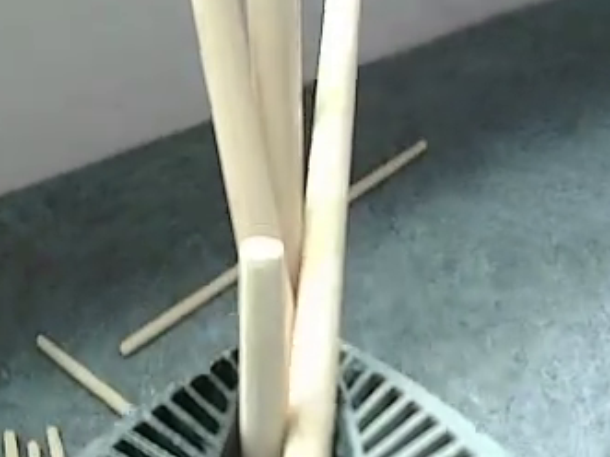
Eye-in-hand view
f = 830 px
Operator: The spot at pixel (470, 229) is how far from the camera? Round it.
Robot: Approximately 42 cm.
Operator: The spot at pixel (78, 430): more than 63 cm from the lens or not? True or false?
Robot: false
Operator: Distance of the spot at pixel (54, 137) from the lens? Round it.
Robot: About 41 cm from the camera.
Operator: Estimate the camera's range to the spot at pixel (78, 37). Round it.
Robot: Its depth is about 38 cm.
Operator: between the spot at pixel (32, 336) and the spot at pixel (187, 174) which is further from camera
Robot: The spot at pixel (187, 174) is deeper.
